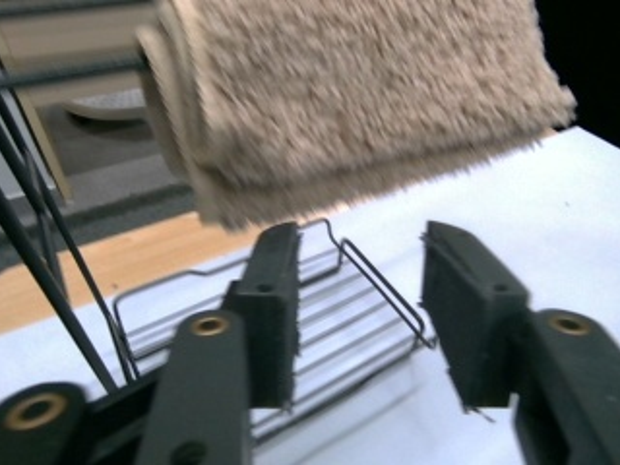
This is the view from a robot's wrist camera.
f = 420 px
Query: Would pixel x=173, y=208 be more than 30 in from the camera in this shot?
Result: yes
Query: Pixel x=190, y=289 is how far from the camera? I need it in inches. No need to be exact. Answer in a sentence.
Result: In this image, the depth of pixel x=190, y=289 is roughly 15 in.
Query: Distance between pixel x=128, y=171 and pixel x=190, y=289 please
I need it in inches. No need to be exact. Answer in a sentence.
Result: The Euclidean distance from pixel x=128, y=171 to pixel x=190, y=289 measures 50 in.
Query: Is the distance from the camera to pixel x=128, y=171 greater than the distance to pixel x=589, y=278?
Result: yes
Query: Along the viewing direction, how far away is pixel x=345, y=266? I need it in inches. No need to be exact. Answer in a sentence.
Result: From the lens, pixel x=345, y=266 is about 16 in away.
